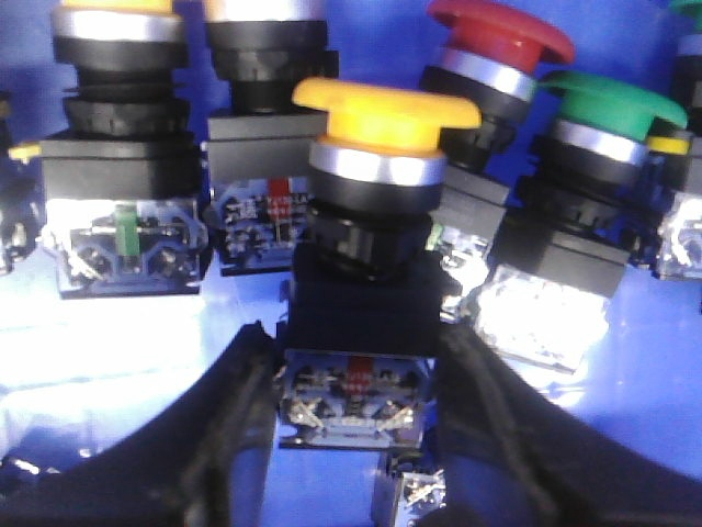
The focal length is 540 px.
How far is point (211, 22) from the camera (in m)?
0.123
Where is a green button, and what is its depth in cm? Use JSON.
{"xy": [614, 104], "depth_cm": 13.7}
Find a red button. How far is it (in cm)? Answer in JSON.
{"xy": [499, 31], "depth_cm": 12.9}
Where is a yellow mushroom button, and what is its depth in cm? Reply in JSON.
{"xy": [384, 110], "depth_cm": 9.4}
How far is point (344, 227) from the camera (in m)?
0.103
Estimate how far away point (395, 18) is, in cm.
16.7
